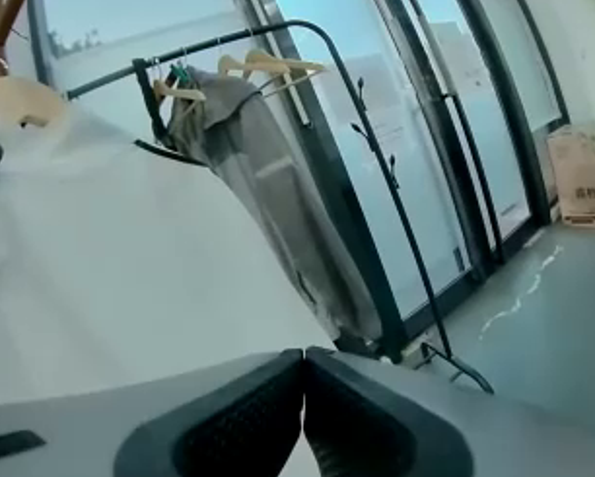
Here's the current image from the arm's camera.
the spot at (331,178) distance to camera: 126.8 cm
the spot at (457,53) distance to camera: 149.2 cm
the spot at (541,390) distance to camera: 87.7 cm
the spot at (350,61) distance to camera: 126.6 cm
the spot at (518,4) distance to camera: 173.7 cm
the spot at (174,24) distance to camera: 103.2 cm
